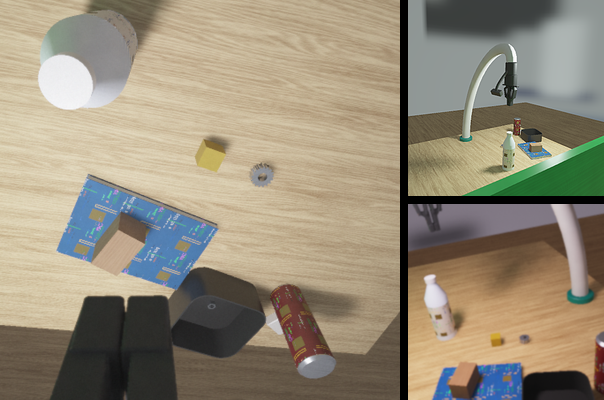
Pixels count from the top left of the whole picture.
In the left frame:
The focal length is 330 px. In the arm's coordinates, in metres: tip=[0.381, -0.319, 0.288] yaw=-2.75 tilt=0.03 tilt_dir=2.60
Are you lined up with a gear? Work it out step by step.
Gear: pixel (264, 178)
Where the gripper would land: (147, 81)
Gap right in the picture ~ 0.155 m
Gap up in the picture ~ -0.123 m
Picture right, in the arm's axes = (cos(yaw), sin(yaw)) = (cos(-2.75), sin(-2.75)) = (-0.924, -0.382)
Picture up, in the arm's axes = (-sin(yaw), cos(yaw)) = (0.382, -0.924)
Move = gap right * picture right + gap up * picture up = 0.155 * (-0.924, -0.382) + (-0.123) * (0.382, -0.924) = (-0.190, 0.054) m
New position = tip + move = (0.381, -0.319) + (-0.190, 0.054) = (0.191, -0.265) m
Length of the move = sqrt((-0.190)**2 + 0.054**2) = 0.198 m
Lined up (within 0.02 m)? 0.198 >= 0.02, so no
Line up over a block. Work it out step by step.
Block: pixel (209, 155)
Where the gripper would land: (147, 81)
Gap right in the picture ~ 0.074 m
Gap up in the picture ~ -0.082 m
Picture right, in the arm's axes = (cos(yaw), sin(yaw)) = (cos(-2.75), sin(-2.75)) = (-0.924, -0.382)
Picture up, in the arm's axes = (-sin(yaw), cos(yaw)) = (0.382, -0.924)
Move = gap right * picture right + gap up * picture up = 0.074 * (-0.924, -0.382) + (-0.082) * (0.382, -0.924) = (-0.100, 0.048) m
New position = tip + move = (0.381, -0.319) + (-0.100, 0.048) = (0.281, -0.271) m
Length of the move = sqrt((-0.100)**2 + 0.048**2) = 0.111 m
Already lined up (within 0.02 m)? 0.111 >= 0.02, so no
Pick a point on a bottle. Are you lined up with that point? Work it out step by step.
Bottle: pixel (99, 49)
Where the gripper would land: (147, 81)
Gap right in the picture ~ -0.026 m
Gap up in the picture ~ 0.054 m
Picture right, in the arm's axes = (cos(yaw), sin(yaw)) = (cos(-2.75), sin(-2.75)) = (-0.924, -0.382)
Picture up, in the arm's axes = (-sin(yaw), cos(yaw)) = (0.382, -0.924)
Move = gap right * picture right + gap up * picture up = -0.026 * (-0.924, -0.382) + 0.054 * (0.382, -0.924) = (0.045, -0.040) m
New position = tip + move = (0.381, -0.319) + (0.045, -0.040) = (0.426, -0.359) m
Length of the move = sqrt(0.045**2 + (-0.040)**2) = 0.060 m
Lined up (within 0.02 m)? 0.060 >= 0.02, so no
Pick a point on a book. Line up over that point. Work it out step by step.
Book: pixel (163, 232)
Where the gripper would land: (147, 81)
Gap right in the picture ~ 0.019 m
Gap up in the picture ~ -0.208 m
Picture right, in the arm's axes = (cos(yaw), sin(yaw)) = (cos(-2.75), sin(-2.75)) = (-0.924, -0.382)
Picture up, in the arm's axes = (-sin(yaw), cos(yaw)) = (0.382, -0.924)
Move = gap right * picture right + gap up * picture up = 0.019 * (-0.924, -0.382) + (-0.208) * (0.382, -0.924) = (-0.097, 0.185) m
New position = tip + move = (0.381, -0.319) + (-0.097, 0.185) = (0.284, -0.134) m
Length of the move = sqrt((-0.097)**2 + 0.185**2) = 0.209 m
Already lined up (within 0.02 m)? 0.209 >= 0.02, so no
